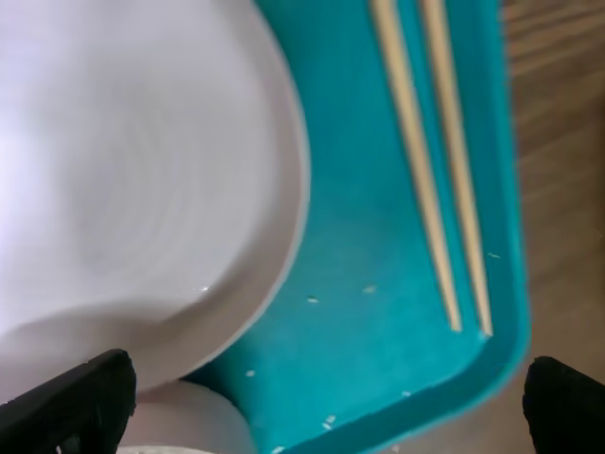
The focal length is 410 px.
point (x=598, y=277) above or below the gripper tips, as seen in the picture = above
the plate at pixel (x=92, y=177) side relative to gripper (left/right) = left
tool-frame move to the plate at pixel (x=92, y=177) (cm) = 8.5 to the left / 2.4 up / 6.8 forward
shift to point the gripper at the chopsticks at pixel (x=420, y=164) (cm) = 3.8 to the right / 2.0 up
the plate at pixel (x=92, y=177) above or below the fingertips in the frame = above
